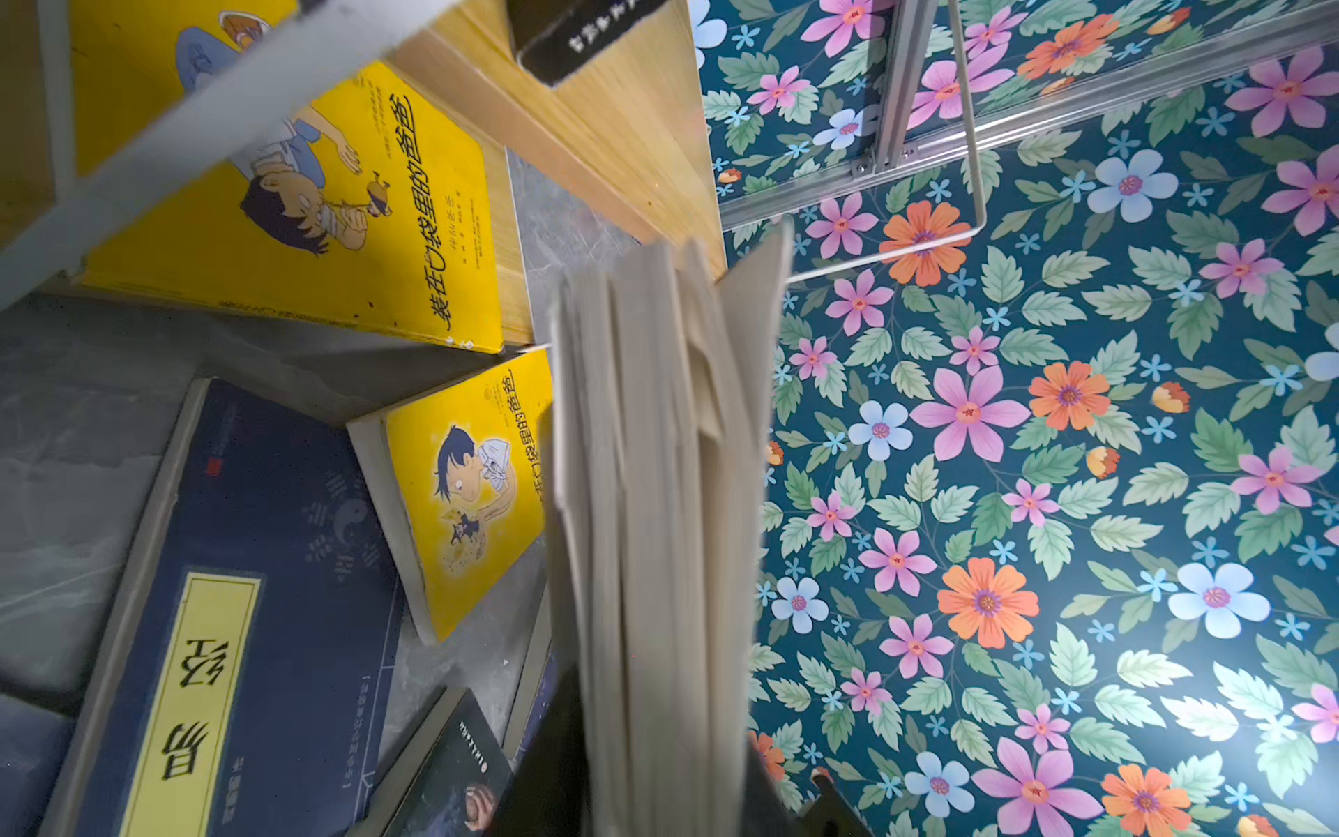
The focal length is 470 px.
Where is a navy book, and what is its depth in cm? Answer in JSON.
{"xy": [234, 704], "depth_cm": 19.7}
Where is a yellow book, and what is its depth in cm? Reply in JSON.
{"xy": [448, 448], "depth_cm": 30.8}
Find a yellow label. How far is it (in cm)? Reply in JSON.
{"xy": [174, 782], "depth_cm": 17.3}
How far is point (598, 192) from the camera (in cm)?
15.0
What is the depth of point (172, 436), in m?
0.201
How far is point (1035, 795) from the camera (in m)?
0.658
